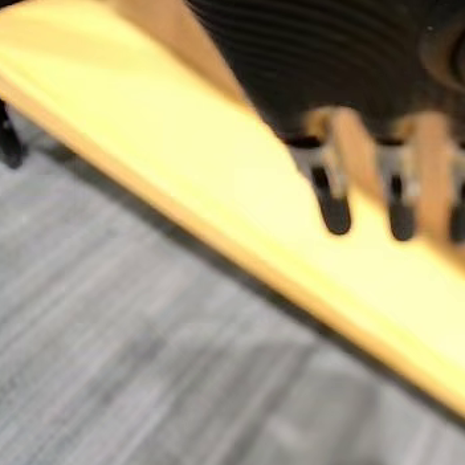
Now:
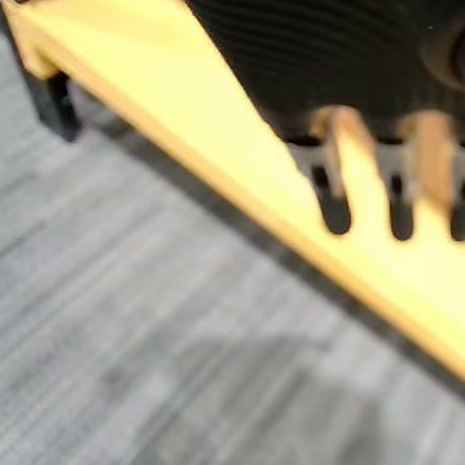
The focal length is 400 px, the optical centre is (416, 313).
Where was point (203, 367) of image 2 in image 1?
[164, 402]
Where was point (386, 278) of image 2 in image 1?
[353, 300]
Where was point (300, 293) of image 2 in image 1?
[268, 315]
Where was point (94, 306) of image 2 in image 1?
[42, 344]
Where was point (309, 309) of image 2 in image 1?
[279, 332]
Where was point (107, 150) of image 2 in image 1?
[54, 175]
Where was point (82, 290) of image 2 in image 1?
[29, 327]
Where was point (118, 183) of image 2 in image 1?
[66, 209]
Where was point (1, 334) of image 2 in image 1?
out of view
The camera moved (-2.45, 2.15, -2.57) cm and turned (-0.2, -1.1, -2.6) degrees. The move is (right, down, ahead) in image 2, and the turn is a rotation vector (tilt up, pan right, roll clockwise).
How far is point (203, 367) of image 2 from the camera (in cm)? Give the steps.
Same point in image 1: (164, 402)
Lens distortion: small
Without the rotation = (164, 402) rotated by (0.2, 1.1, 2.6) degrees = (171, 388)
Parallax in x = 171 - 203 = -32 px
Pixels from centre = 171 - 416 = -245 px
Depth = (focal length * move right - pixels from centre * move ahead) / parallax = (400 * (-2.45) - (-245) * (-2.57)) / (-32) = (-980 - 629.65) / (-32) = -1609.65 / (-32) = 50.3 cm
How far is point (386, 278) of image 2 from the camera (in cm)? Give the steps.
Same point in image 1: (353, 300)
Lens distortion: small
Without the rotation = (353, 300) rotated by (0.2, 1.1, 2.6) degrees = (362, 296)
Parallax in x = 362 - 386 = -24 px
Pixels from centre = 362 - 416 = -54 px
Depth = (focal length * move right - pixels from centre * move ahead) / parallax = (400 * (-2.45) - (-54) * (-2.57)) / (-24) = (-980 - 138.78) / (-24) = -1118.78 / (-24) = 46.6 cm
